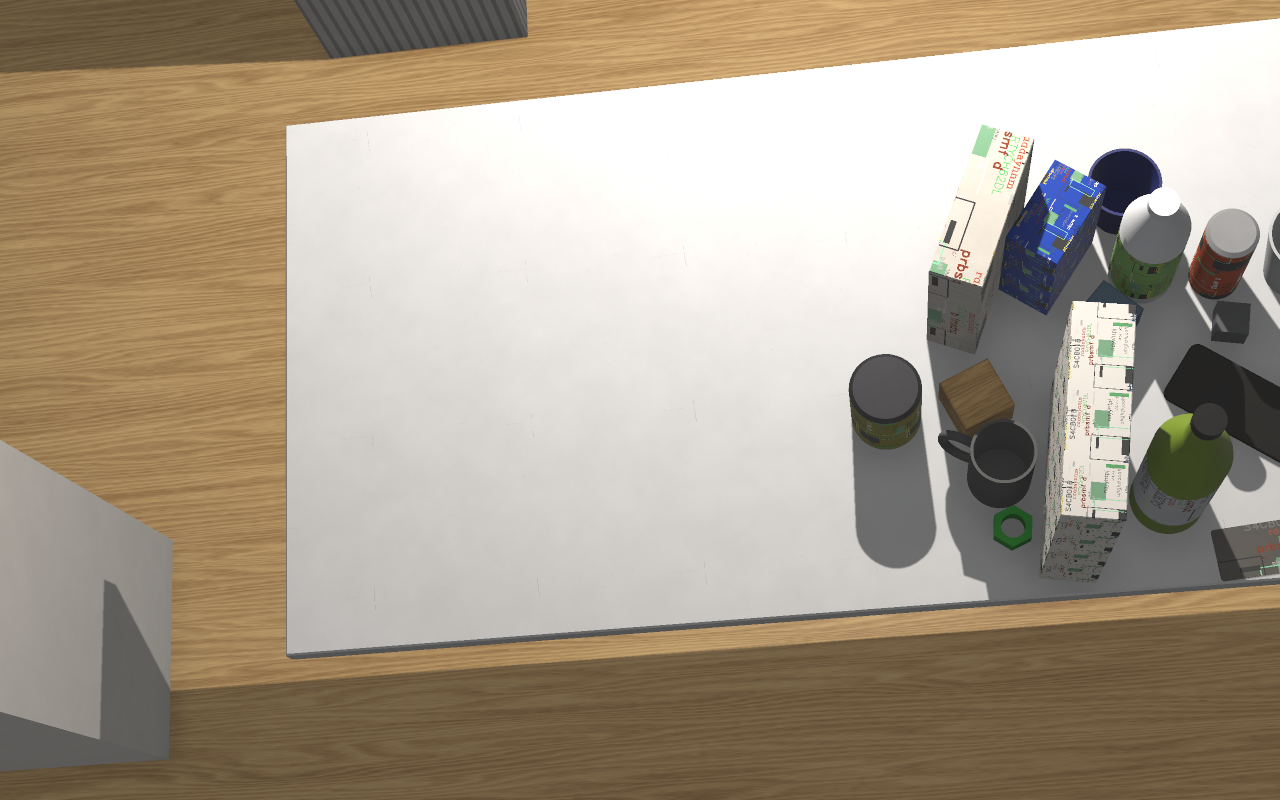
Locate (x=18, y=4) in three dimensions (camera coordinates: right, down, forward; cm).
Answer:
(-111.4, -70.9, 345.2)

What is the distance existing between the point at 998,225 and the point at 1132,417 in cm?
29.2

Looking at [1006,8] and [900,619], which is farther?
[1006,8]

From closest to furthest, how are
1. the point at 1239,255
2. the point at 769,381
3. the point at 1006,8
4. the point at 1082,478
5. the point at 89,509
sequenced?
the point at 1082,478 < the point at 1239,255 < the point at 769,381 < the point at 89,509 < the point at 1006,8

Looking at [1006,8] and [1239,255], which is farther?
[1006,8]

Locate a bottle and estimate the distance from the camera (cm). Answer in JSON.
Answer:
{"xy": [1149, 246], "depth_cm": 191.1}

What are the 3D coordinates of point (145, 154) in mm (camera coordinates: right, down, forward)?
(-855, -425, 3332)

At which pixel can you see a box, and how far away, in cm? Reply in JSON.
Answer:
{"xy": [1050, 237], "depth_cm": 192.2}

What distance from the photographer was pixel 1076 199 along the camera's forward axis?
1929 mm

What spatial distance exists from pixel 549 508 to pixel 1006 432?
492mm

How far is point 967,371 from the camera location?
199.9 centimetres

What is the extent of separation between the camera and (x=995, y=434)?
77.53 inches

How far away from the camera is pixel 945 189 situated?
2119 mm

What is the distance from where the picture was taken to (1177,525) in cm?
194.3

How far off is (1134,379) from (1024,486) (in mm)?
187

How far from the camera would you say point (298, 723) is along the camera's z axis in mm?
3013

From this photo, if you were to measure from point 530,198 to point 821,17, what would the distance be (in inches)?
47.68

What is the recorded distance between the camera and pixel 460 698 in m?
2.991

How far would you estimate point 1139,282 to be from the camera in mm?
1994
